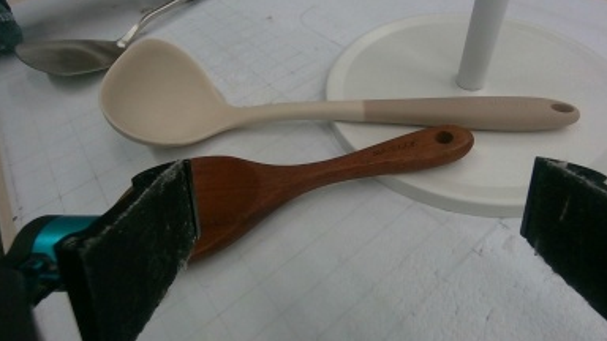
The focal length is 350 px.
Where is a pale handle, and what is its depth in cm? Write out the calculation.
Location: (508, 114)
Edge pixels: (241, 113), (579, 113)
Size in the image = 579 - 241 = 338 px
Actual size ~ 21.3 cm
Depth = focal length * actual size / size in the image = 350 * 21.3 / 338 = 22.1 cm
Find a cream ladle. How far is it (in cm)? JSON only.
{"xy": [165, 106], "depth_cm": 23.9}
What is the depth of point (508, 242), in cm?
17.9
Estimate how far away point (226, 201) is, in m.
0.189
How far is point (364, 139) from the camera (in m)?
0.220
